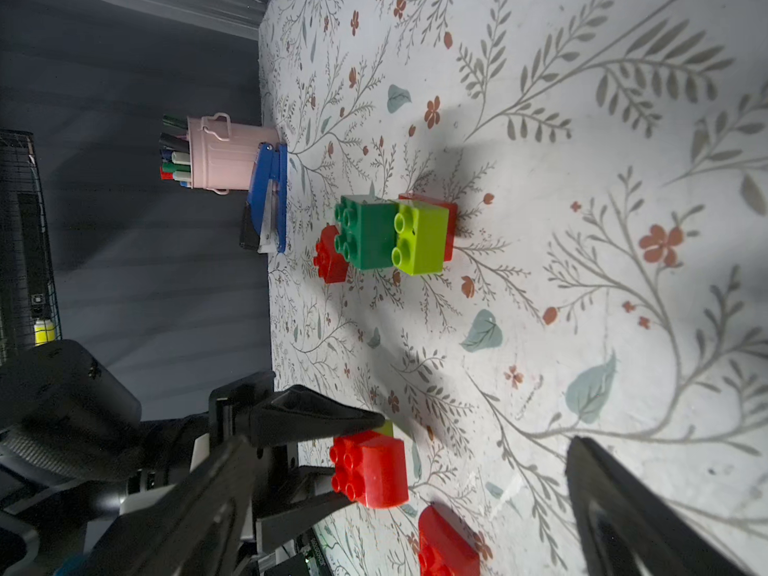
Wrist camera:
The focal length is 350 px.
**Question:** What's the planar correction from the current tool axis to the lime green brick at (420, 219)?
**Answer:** right 0.1 in, up 1.1 in

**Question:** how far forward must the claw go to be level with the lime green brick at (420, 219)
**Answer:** 3.7 in

